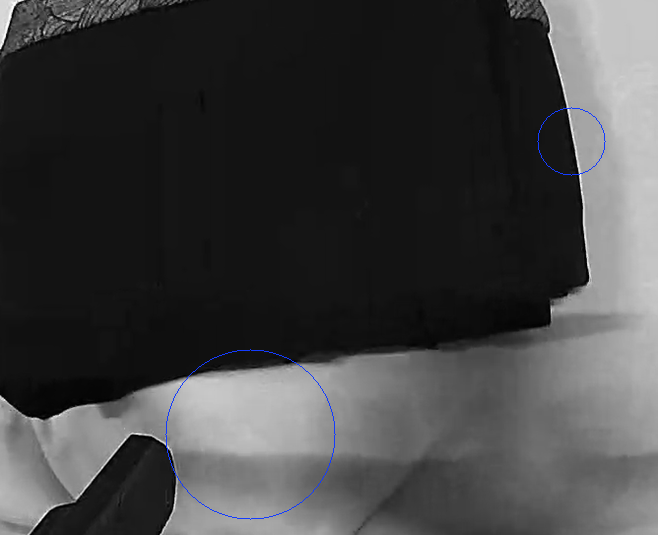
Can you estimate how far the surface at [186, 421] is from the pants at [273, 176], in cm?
15.9 centimetres
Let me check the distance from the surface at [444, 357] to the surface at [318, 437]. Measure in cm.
7.6 centimetres
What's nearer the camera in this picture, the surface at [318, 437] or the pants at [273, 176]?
the pants at [273, 176]
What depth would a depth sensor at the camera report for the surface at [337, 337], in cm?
22.1 centimetres
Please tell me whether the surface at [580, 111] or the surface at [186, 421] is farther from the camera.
the surface at [186, 421]
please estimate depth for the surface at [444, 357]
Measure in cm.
27.6 centimetres
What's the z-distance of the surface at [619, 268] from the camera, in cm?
25.3 centimetres
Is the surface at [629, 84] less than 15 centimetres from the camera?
no
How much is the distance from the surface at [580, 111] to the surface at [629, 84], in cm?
3.1 centimetres
